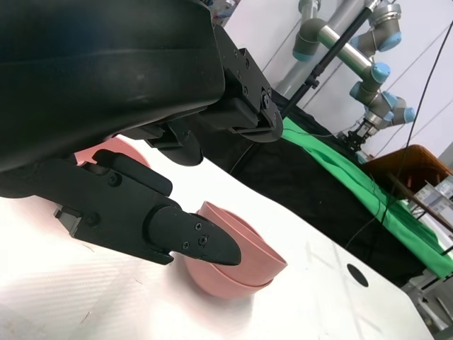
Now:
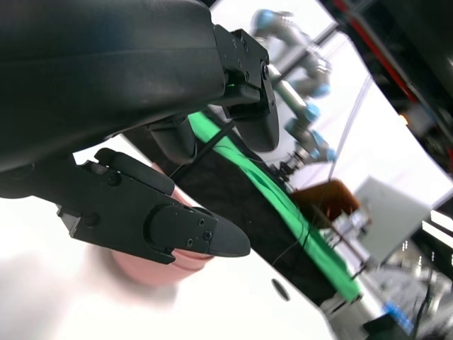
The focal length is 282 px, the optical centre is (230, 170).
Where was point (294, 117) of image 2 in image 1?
[360, 80]
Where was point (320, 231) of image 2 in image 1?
[403, 202]
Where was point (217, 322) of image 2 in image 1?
[289, 321]
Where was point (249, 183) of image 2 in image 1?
[315, 164]
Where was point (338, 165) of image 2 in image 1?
[420, 124]
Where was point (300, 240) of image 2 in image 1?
[377, 216]
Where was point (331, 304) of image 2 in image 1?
[420, 281]
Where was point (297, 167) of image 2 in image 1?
[369, 134]
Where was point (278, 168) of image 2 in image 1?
[347, 136]
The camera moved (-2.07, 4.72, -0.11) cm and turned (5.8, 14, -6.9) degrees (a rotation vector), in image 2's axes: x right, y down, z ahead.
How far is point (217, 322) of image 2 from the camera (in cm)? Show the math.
In image 1: (289, 321)
Lens distortion: small
With the camera's turn undone = (289, 321) rotated by (-5.8, -14, 6.9) degrees = (200, 360)
Shift in y = 360 - 322 = 38 px
Pixels from centre = 360 - 170 = 190 px
Depth = (focal length * move down - pixels from centre * move ahead) / shift = (282 * 4.72 - 190 * (-0.11)) / 38 = (1331.04 - (-20.9)) / 38 = 1351.94 / 38 = 35.6 cm
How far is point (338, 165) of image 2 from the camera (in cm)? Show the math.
In image 1: (420, 124)
Lens distortion: small
With the camera's turn undone = (420, 124) rotated by (-5.8, -14, 6.9) degrees = (334, 173)
Shift in y = 173 - 165 = 8 px, too small to triangulate
Estimated depth: about 206.8 cm
